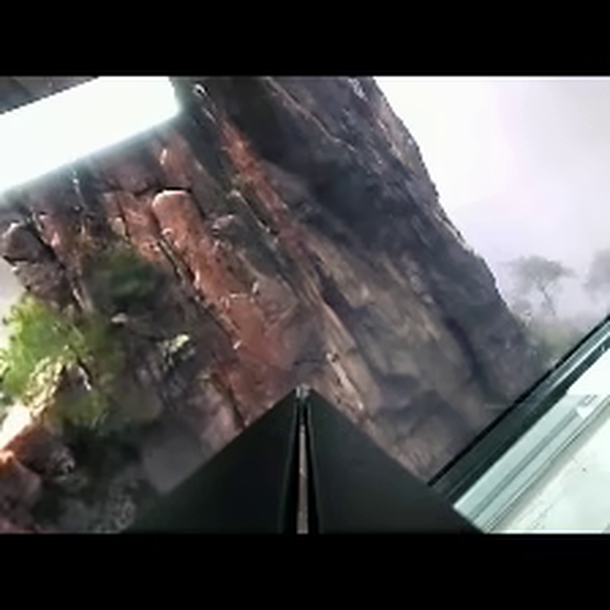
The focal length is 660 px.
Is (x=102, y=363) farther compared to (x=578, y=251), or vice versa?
(x=578, y=251)

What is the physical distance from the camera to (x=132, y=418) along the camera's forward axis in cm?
41.8

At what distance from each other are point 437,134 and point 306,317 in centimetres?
20.2

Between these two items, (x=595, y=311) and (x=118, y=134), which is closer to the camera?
(x=118, y=134)

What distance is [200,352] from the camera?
442mm

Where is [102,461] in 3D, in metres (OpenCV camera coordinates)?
(-0.113, 0.091, 0.407)

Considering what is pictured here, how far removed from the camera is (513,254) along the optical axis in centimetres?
56.9

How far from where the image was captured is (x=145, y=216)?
0.438 metres

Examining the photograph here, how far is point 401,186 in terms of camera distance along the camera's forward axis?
0.527m

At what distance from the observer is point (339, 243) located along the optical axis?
496mm

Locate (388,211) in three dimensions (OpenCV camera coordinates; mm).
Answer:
(82, -83, 518)

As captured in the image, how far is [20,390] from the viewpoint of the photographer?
1.292 ft

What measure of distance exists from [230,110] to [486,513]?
0.374 meters

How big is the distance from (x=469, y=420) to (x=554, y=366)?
0.345 ft

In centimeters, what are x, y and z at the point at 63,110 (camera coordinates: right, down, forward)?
(-14.3, -13.3, 42.3)

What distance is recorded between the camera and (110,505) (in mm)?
406

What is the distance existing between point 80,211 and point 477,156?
33.8cm

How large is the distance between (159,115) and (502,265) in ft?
1.020

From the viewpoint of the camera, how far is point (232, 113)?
0.472 metres

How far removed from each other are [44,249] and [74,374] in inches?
3.18
